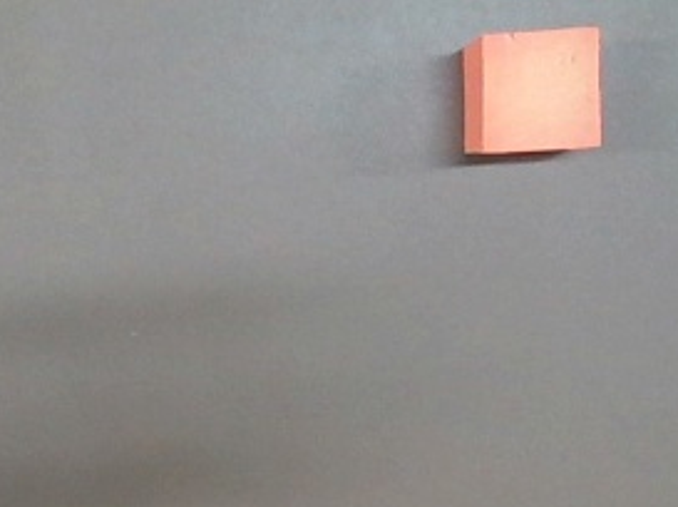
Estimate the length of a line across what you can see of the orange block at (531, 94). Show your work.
True size: about 6.3 cm
Edges: (529, 32), (534, 156)
Size in the image = sqrt((534 - 529)^2 + (156 - 32)^2) = 124 px
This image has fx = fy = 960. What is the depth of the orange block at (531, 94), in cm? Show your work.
Distance = focal length * true size / size in the image = 960 * 6.3 / 124 = 48.8 cm
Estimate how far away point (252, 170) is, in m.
0.568
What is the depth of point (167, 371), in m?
0.599
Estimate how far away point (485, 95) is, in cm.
50.2
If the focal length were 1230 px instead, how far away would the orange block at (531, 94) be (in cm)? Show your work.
Distance = focal length * true size / size in the image = 1230 * 6.3 / 124 = 62.5 cm
